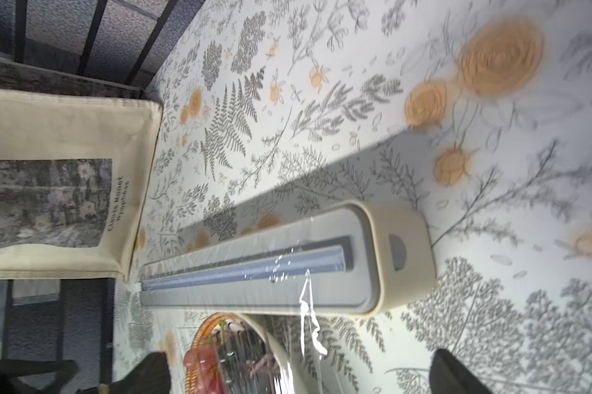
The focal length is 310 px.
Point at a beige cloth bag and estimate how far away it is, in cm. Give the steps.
Position in the image: (34, 189)
Endpoints: (28, 278), (30, 92)
Size in the image = sqrt((30 - 28)^2 + (278 - 92)^2) = 186 px
Real size: about 30.4 cm
Depth = focal length * real size / size in the image = 310 * 30.4 / 186 = 50.7 cm
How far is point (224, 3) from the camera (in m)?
0.407
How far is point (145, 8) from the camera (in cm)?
51.2
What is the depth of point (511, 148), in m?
0.157
